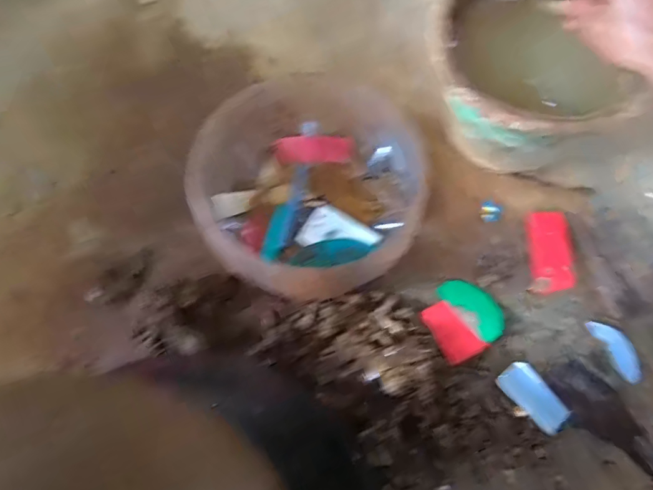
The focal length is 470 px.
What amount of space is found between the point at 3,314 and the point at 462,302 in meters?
0.51

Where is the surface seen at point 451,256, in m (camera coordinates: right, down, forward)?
(0.156, 0.015, 0.580)

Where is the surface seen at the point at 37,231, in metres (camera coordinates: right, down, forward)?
(-0.334, -0.015, 0.576)

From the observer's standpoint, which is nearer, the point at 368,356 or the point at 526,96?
the point at 368,356

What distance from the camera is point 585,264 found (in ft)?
1.86

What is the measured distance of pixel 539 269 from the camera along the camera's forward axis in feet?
1.86

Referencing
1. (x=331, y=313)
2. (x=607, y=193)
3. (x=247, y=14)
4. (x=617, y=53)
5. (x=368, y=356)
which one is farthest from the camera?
(x=247, y=14)

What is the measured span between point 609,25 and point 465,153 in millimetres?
268

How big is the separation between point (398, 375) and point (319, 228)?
0.20 metres

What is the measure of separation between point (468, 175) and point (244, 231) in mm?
307

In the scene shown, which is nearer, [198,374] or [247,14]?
[198,374]

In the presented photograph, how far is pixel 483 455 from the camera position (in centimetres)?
48.7

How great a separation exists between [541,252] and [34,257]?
1.961ft

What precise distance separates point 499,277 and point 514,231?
0.218 feet

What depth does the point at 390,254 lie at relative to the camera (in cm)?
48.5

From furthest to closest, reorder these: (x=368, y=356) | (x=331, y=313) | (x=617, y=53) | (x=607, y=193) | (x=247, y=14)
1. (x=247, y=14)
2. (x=607, y=193)
3. (x=331, y=313)
4. (x=368, y=356)
5. (x=617, y=53)

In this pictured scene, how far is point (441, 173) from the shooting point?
0.62 metres

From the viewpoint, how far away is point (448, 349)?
1.723 ft

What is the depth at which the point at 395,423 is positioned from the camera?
48.9 centimetres

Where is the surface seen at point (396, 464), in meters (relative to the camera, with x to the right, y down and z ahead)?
(0.072, 0.222, 0.477)

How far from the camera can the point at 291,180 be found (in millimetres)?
609

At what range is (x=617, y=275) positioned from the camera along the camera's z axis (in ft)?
1.84
